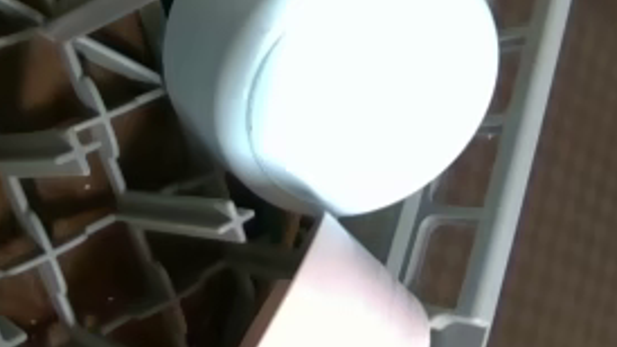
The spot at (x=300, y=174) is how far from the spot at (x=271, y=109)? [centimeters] 2.5
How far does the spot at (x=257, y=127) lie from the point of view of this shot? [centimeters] 23.1
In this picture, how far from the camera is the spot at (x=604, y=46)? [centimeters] 49.5
